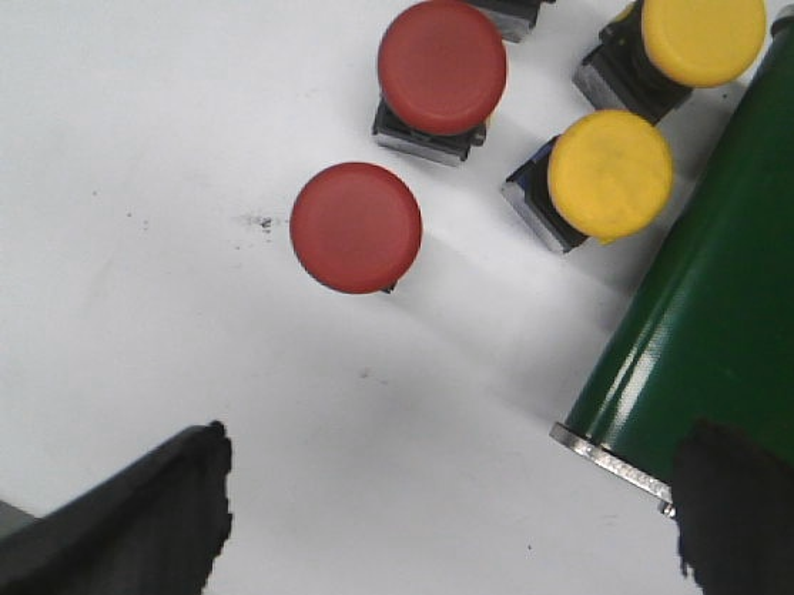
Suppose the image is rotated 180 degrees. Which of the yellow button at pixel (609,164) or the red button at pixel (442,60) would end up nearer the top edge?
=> the yellow button
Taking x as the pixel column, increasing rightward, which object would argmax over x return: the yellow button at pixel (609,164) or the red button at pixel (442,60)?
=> the yellow button
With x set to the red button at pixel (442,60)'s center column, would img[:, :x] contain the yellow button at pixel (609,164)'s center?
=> no
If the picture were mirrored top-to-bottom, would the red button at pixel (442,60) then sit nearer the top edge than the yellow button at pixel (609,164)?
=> no
